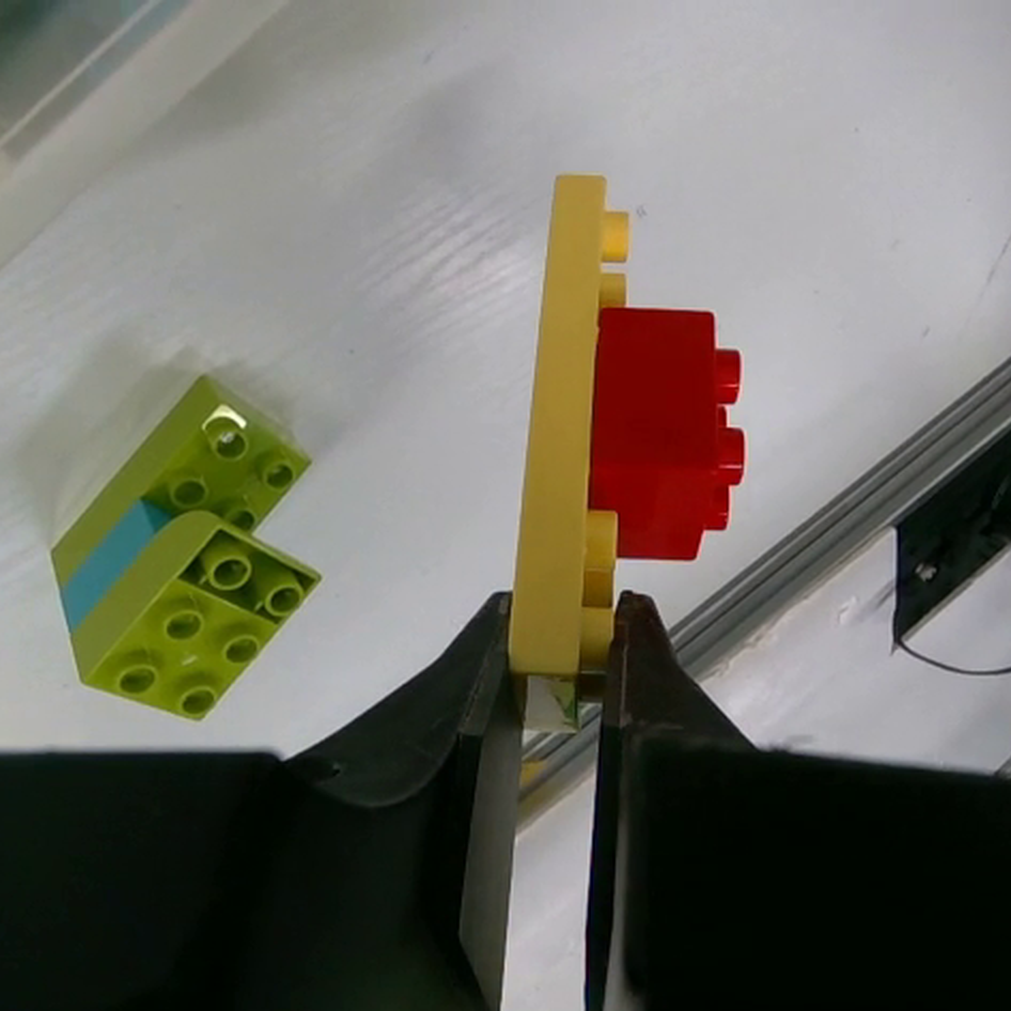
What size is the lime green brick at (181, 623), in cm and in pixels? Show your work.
True size ≈ 4.5 cm
Edges: (121, 695), (254, 539)
Apparent size = √((254 - 121)² + (695 - 539)²) = 205 px
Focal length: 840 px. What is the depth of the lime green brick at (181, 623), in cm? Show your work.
Distance = focal length × true size / apparent size = 840 × 4.5 / 205 = 18.4 cm
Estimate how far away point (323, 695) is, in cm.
30.0
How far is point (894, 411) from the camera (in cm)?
42.2
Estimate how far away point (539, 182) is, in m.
0.250
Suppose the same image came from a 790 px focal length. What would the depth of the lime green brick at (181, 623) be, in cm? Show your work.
Distance = focal length × true size / apparent size = 790 × 4.5 / 205 = 17.3 cm
